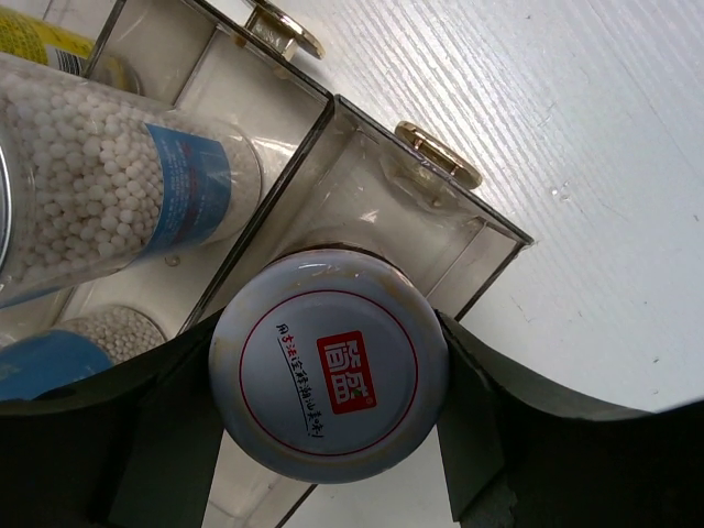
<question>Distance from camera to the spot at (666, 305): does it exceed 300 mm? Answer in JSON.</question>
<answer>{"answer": false}</answer>
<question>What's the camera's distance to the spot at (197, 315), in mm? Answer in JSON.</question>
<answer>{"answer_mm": 169}</answer>
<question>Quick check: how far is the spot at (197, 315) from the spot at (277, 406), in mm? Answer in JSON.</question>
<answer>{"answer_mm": 75}</answer>
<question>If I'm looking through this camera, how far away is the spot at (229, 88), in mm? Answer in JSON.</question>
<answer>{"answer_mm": 205}</answer>
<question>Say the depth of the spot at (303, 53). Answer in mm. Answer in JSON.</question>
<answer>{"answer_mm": 198}</answer>
